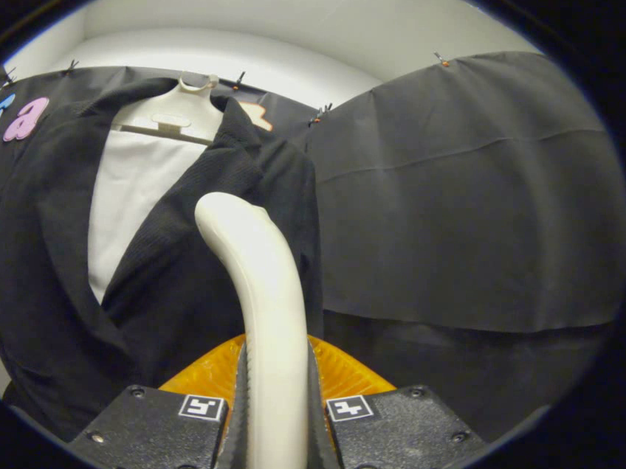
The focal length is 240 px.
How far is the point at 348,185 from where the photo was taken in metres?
0.62

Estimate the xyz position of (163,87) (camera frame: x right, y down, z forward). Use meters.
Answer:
(-0.188, -0.232, 0.206)

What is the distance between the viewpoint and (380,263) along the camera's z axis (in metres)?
0.48

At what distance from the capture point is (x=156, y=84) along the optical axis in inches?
7.63

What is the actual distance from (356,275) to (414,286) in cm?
14.7

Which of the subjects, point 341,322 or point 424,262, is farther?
point 341,322

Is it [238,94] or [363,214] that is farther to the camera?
[238,94]

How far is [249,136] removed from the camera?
0.825ft

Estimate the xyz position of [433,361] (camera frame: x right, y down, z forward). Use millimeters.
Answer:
(241, 270, 343)

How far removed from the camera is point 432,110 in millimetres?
419

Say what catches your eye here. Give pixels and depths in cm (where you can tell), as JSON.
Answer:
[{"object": "dark jacket", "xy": [159, 268], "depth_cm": 16.9}, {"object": "pale hanger", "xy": [176, 115]}, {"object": "white shirt", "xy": [129, 193], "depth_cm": 17.3}, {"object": "wall", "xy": [246, 37]}, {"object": "garment steamer", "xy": [262, 325], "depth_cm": 10.4}]

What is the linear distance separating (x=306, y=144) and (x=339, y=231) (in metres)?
0.49

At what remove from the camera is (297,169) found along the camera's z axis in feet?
0.98

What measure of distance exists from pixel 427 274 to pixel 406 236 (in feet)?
0.32

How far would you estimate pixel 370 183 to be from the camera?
556mm

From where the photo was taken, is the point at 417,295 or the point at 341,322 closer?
the point at 417,295

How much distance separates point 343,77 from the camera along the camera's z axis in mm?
1284

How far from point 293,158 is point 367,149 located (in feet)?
1.19
